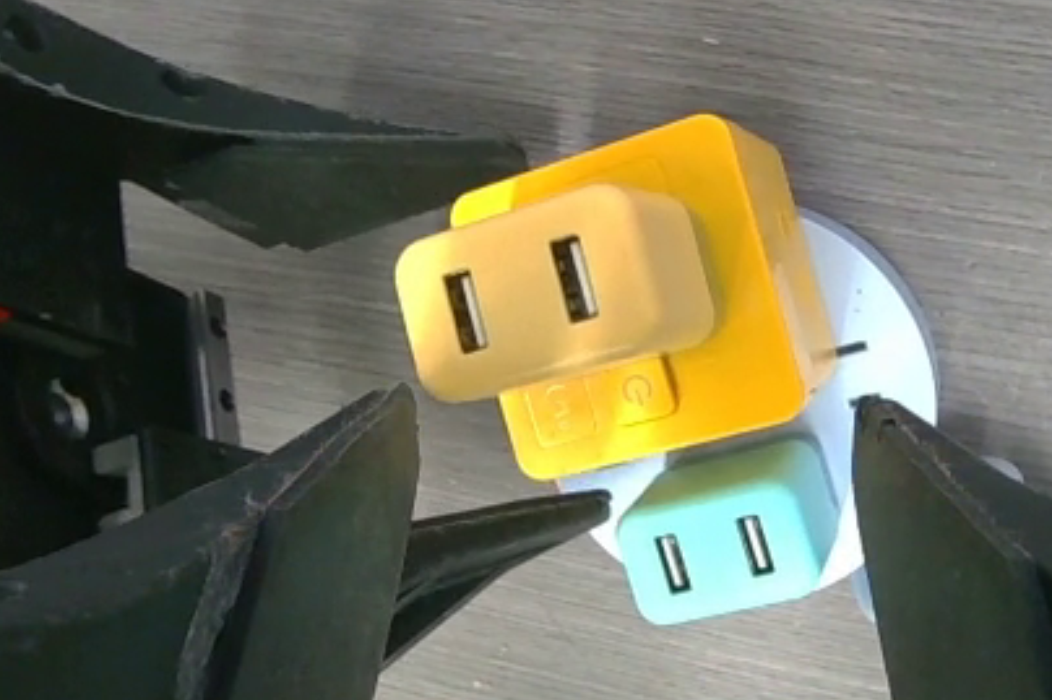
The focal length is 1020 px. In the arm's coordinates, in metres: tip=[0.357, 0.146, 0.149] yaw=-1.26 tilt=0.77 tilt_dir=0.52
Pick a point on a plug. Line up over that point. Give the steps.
Plug: pixel (727, 532)
Going straight down, the gripper lands at: (675, 366)
Error right in the picture ≈ 0.008 m
Error up in the picture ≈ -0.036 m
Picture right, in the arm's axes = (cos(yaw), sin(yaw)) = (cos(-1.26), sin(-1.26)) = (0.306, -0.952)
Picture up, in the arm's axes = (-sin(yaw), cos(yaw)) = (0.952, 0.306)
Move = error right * picture right + error up * picture up = 0.008 * (0.306, -0.952) + (-0.036) * (0.952, 0.306) = (-0.032, -0.019) m
New position = tip + move = (0.357, 0.146) + (-0.032, -0.019) = (0.325, 0.127) m
Distance to move = sqrt((-0.032)^2 + (-0.019)^2) = 0.037 m
Lined up already (within 0.02 m)? 0.037 >= 0.02, so no
